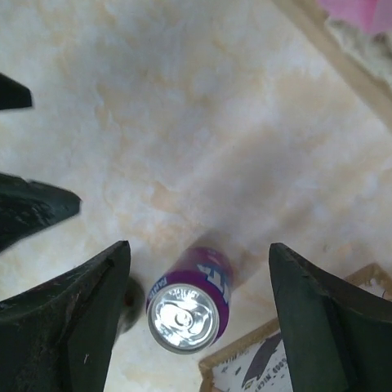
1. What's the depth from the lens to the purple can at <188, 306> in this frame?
Roughly 9.2 in from the viewpoint.
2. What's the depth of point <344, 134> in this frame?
Roughly 12.5 in from the viewpoint.
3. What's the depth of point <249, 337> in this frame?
Roughly 13.4 in from the viewpoint.
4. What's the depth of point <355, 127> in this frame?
Roughly 12.4 in from the viewpoint.
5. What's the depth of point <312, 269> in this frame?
Roughly 4.0 in from the viewpoint.
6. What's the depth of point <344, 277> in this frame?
Roughly 12.8 in from the viewpoint.
